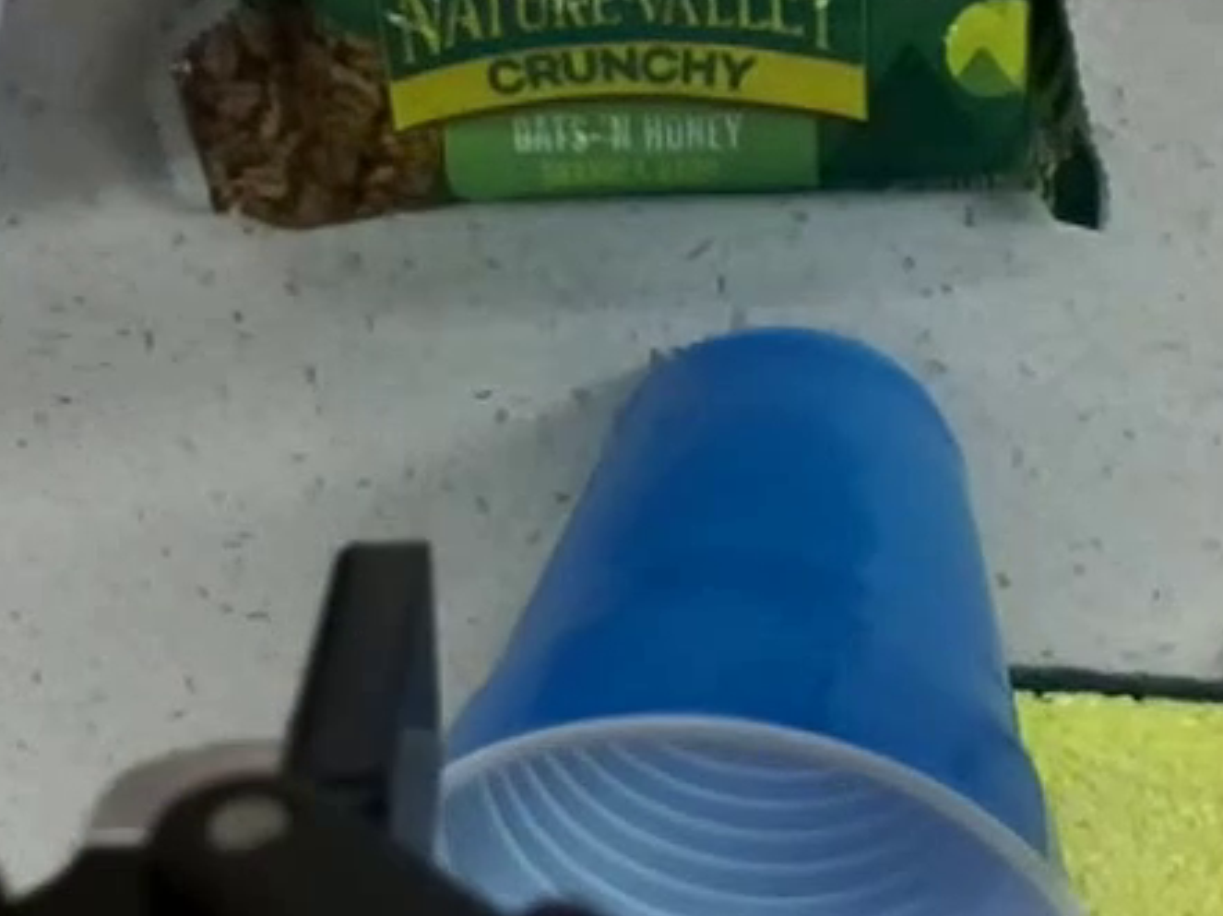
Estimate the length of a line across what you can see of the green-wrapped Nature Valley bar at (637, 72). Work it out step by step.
Actual span ≈ 12.7 cm
Edge pixels: (163, 118), (1069, 32)
Span in pixels = √((1069 - 163)² + (118 - 32)²) = 910 px
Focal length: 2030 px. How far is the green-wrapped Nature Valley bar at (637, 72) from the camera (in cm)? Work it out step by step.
Depth = focal length · actual span / span in pixels = 2030 · 12.7 / 910 = 28.3 cm
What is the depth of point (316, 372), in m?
0.329
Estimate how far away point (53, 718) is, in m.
0.375
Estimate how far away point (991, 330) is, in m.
0.309
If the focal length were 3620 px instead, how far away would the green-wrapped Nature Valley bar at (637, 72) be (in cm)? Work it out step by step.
Depth = focal length · actual span / span in pixels = 3620 · 12.7 / 910 = 50.5 cm
